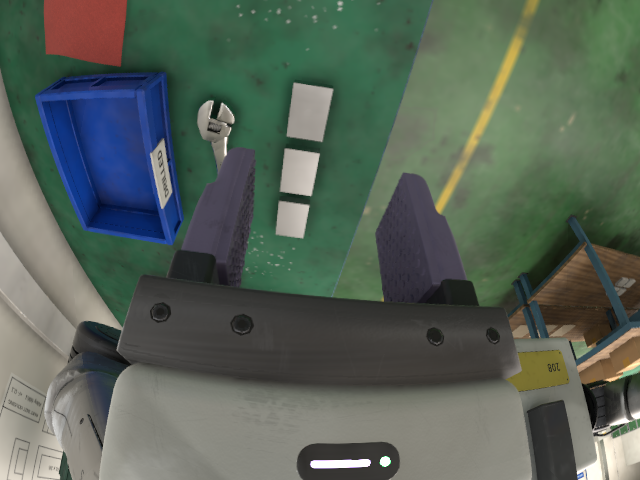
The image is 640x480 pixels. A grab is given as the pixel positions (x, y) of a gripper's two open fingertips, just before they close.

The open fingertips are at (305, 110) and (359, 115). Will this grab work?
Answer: No

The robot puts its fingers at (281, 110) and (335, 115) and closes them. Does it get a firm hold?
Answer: Yes

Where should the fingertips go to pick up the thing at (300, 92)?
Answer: [[282, 106], [335, 114]]

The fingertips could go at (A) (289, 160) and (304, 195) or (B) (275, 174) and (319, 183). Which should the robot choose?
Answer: B

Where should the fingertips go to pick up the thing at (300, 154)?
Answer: [[276, 165], [322, 172]]

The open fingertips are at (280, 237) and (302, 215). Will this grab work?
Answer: No

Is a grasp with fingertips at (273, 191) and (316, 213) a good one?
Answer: Yes

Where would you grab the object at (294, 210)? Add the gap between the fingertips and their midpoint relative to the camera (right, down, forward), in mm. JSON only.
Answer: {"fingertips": [[271, 213], [312, 219]], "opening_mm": 72, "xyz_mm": [-48, -41, 544]}

